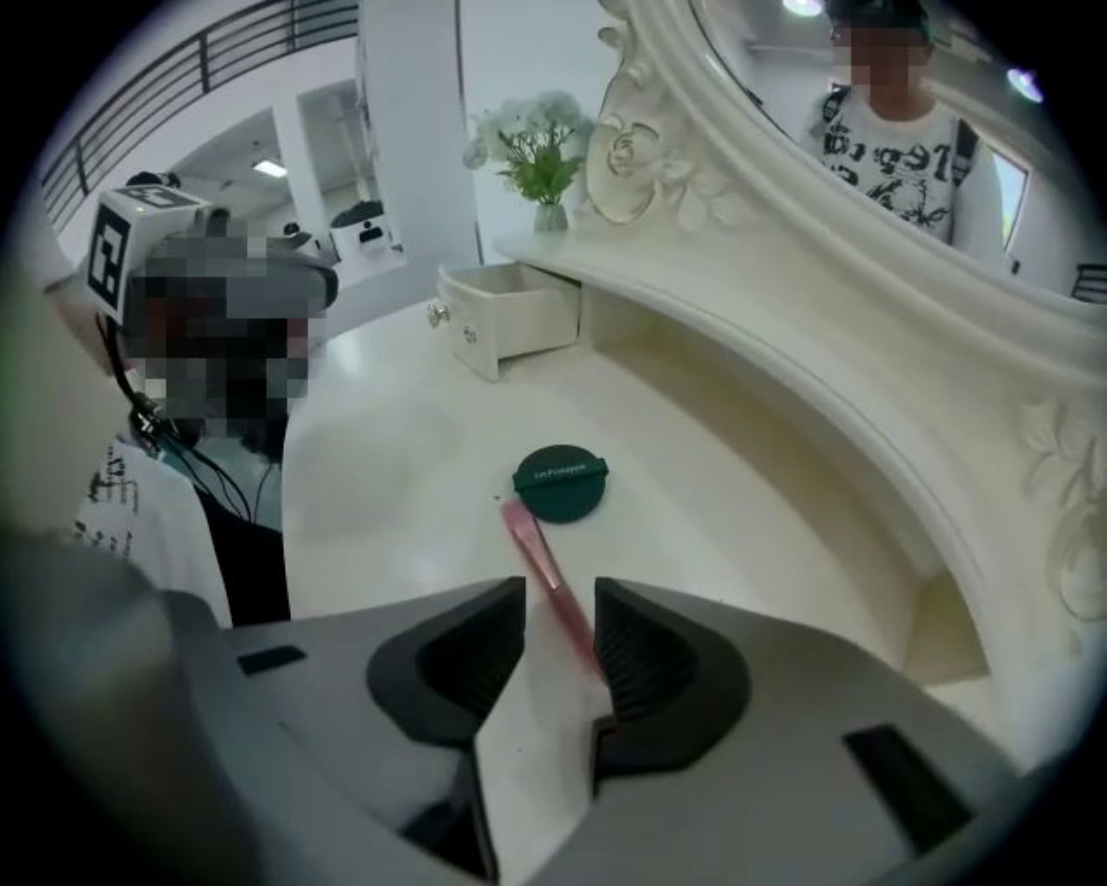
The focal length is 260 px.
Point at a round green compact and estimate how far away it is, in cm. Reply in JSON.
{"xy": [563, 487], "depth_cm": 15.4}
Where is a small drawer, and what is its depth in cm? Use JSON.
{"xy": [511, 317], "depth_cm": 20.7}
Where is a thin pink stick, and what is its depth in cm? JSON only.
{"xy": [538, 552], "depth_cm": 13.4}
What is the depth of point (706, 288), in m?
0.147
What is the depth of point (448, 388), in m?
0.225
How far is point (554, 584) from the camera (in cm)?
12.4
